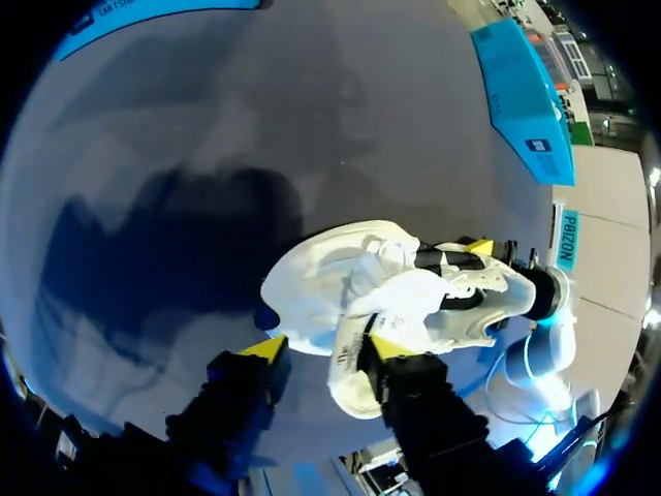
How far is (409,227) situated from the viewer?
22.4 cm

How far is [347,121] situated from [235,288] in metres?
0.180

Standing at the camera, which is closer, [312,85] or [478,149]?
[312,85]

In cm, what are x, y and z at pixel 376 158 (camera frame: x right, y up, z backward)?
(4.6, 9.2, -19.5)

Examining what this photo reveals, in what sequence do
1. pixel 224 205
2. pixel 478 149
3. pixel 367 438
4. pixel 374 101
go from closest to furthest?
pixel 224 205
pixel 374 101
pixel 478 149
pixel 367 438

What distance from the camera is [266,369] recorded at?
8.1 centimetres

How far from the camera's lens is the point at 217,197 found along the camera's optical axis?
15.2 centimetres

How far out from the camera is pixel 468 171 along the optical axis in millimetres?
249

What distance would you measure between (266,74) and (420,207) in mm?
209

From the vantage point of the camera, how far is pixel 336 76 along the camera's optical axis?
0.163 m

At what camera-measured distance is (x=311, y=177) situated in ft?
0.580

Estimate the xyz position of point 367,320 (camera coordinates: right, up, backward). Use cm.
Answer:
(2.0, -3.6, -11.1)

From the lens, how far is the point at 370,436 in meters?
0.290

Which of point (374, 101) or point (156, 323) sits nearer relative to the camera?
point (156, 323)

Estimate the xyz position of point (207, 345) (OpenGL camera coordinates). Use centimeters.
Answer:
(-11.4, -8.6, -16.8)

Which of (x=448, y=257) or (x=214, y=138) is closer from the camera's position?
(x=214, y=138)

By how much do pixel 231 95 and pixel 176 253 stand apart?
0.461 ft

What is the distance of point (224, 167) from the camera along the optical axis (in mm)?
150

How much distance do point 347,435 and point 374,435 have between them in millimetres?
72

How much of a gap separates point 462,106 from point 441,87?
49mm

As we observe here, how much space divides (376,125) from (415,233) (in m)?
0.123

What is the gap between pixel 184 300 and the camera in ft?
0.507

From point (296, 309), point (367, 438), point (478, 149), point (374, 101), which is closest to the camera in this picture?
point (296, 309)
